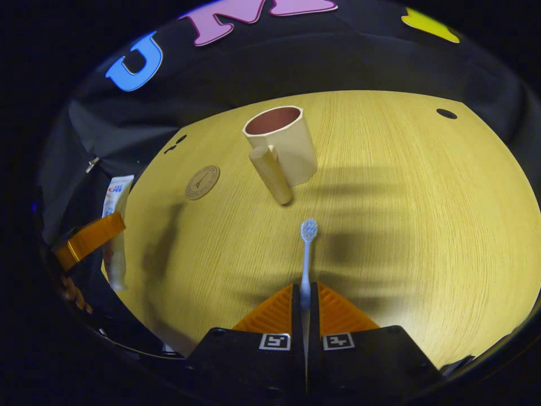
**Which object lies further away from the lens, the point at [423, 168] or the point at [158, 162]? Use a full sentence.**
Comparing the point at [423, 168] with the point at [158, 162], the object at greater depth is the point at [158, 162].

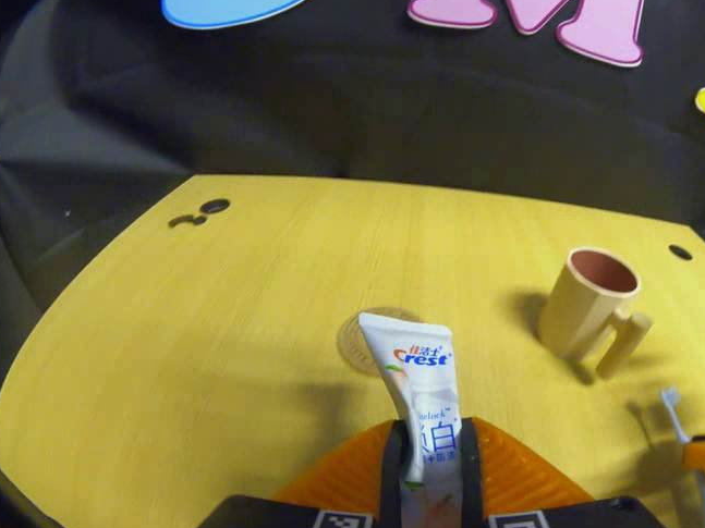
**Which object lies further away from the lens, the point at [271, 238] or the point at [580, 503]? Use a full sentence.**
Comparing the point at [271, 238] with the point at [580, 503], the object at greater depth is the point at [271, 238].

